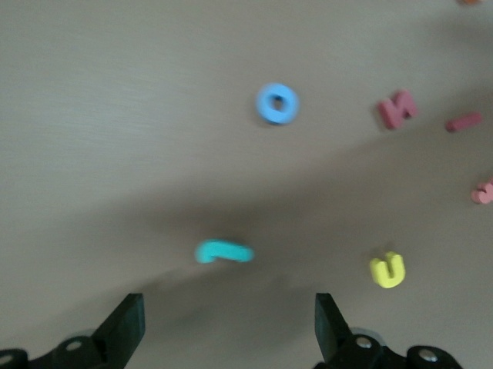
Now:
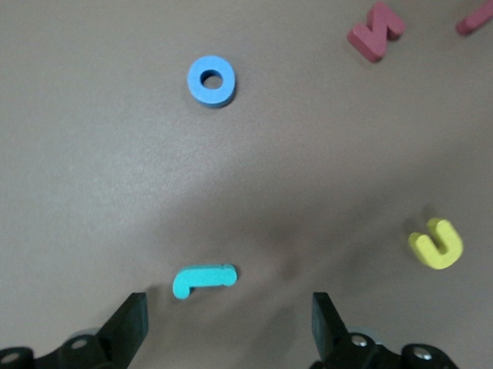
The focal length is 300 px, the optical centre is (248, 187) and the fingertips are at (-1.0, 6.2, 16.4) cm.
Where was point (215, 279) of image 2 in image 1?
[234, 255]
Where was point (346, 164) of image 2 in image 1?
[347, 195]
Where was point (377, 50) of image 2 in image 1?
[394, 121]
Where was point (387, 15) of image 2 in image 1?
[408, 100]
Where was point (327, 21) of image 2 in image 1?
[368, 88]
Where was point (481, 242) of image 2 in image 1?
[415, 276]
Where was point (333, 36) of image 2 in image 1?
[368, 101]
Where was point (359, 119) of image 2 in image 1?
[365, 165]
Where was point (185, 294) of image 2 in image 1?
[208, 260]
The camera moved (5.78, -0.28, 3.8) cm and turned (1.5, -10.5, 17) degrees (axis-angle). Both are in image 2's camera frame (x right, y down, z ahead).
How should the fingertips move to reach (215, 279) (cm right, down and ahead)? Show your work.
Match in image 1: (234, 255)
Lens distortion: small
Without the rotation = (234, 255) rotated by (-1.5, 10.5, -17) degrees = (311, 257)
Parallax in x = 311 - 215 = 96 px
Pixels from centre = 311 - 248 = 63 px
Depth = (focal length * move right - pixels from centre * move ahead) / parallax = (300 * 5.78 - 63 * 3.8) / 96 = (1734 - 239.4) / 96 = 1494.6 / 96 = 15.6 cm
Right of the camera = (x - centre x) * depth / focal length = (215 - 248) * 15.6 / 300 = -1.7 cm
Down from the camera = (y - centre y) * depth / focal length = (279 - 187) * 15.6 / 300 = 4.8 cm
Offset = (right, down, depth) - fingertips = (-1.7, 4.8, 15.6) - (-1.0, 6.2, 16.4) = (-0.7, -1.4, -0.8) cm
If I closed now, would that point be between the fingertips? maybe
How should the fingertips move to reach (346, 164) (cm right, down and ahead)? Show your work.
Match in image 1: (347, 195)
Lens distortion: small
Without the rotation = (347, 195) rotated by (-1.5, 10.5, -17) degrees = (411, 163)
Parallax in x = 411 - 346 = 65 px
Pixels from centre = 411 - 248 = 163 px
Depth = (focal length * move right - pixels from centre * move ahead) / parallax = (300 * 5.78 - 163 * 3.8) / 65 = (1734 - 619.4) / 65 = 1114.6 / 65 = 17.1 cm
Right of the camera = (x - centre x) * depth / focal length = (346 - 248) * 17.1 / 300 = 5.6 cm
Down from the camera = (y - centre y) * depth / focal length = (164 - 187) * 17.1 / 300 = -1.3 cm
Offset = (right, down, depth) - fingertips = (5.6, -1.3, 17.1) - (-1.0, 6.2, 16.4) = (6.6, -7.5, 0.7) cm
If I closed now, would that point be between the fingertips? no
